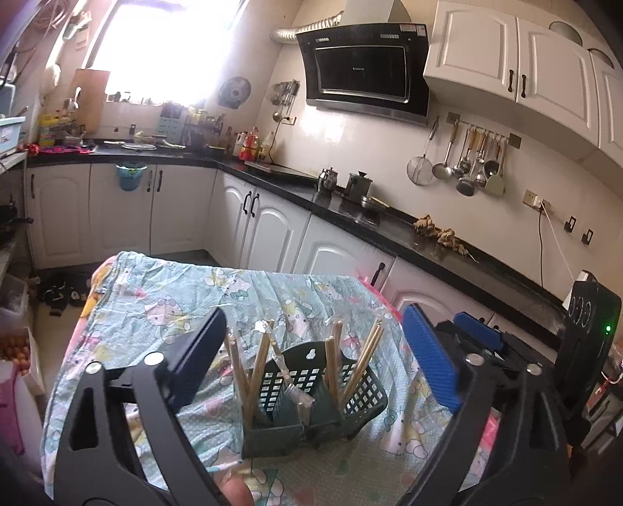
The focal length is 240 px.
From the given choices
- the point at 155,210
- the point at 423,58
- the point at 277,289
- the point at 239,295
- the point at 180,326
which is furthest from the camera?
the point at 155,210

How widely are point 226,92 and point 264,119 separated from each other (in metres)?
0.43

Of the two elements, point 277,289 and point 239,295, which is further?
point 277,289

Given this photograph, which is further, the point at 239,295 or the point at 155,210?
the point at 155,210

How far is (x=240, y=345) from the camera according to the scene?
39.9cm

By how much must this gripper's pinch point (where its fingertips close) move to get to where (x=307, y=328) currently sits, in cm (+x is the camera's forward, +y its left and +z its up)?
(36.2, 0.8, -13.6)

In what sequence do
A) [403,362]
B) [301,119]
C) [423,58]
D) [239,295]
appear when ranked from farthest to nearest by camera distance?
[301,119] → [423,58] → [239,295] → [403,362]

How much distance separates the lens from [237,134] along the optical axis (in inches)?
71.24

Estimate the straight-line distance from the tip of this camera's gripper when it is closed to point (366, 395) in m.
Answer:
0.23

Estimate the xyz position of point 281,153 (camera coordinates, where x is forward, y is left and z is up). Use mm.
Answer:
(1800, 237, 751)

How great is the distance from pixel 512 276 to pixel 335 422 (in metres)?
1.20

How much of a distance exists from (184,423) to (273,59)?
2.51m

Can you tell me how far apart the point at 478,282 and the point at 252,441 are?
2.403 ft

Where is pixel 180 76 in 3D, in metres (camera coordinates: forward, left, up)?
(1.301, 1.014, 1.329)

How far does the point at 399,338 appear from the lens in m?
0.54

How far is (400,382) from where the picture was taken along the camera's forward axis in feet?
1.31

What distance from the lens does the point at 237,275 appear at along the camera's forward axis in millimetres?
609

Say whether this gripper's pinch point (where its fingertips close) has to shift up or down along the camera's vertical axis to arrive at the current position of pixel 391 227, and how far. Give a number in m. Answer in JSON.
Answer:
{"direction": "up", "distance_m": 0.117}

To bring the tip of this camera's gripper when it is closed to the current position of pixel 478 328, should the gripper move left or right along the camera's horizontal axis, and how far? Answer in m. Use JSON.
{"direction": "right", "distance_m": 0.158}

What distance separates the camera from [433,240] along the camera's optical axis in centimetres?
100.7

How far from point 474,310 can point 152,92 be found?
2.25 meters

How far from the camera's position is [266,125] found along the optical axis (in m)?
1.86

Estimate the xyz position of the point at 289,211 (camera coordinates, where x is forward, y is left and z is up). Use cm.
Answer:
(105.0, 9.5, 16.3)

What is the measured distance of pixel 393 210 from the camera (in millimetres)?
1283

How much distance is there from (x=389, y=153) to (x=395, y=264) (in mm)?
802

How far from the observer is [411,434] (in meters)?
0.29

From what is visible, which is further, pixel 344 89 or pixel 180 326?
pixel 344 89
